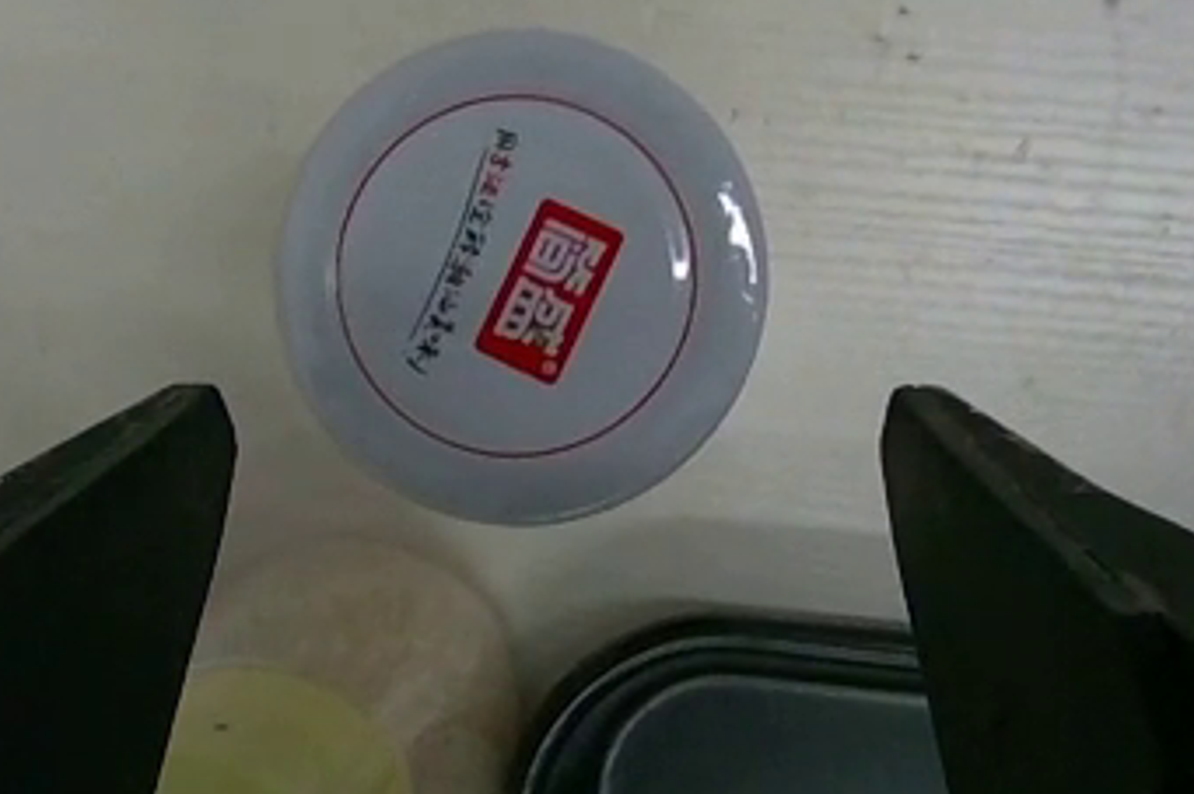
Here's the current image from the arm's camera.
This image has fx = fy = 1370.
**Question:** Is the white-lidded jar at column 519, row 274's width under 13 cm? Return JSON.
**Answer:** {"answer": true}

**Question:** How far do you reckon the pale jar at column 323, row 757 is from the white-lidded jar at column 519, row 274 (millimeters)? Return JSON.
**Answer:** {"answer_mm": 65}

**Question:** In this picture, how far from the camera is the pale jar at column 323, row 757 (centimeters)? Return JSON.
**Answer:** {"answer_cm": 16.8}

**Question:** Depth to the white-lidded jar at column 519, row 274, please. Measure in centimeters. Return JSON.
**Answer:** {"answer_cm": 16.7}

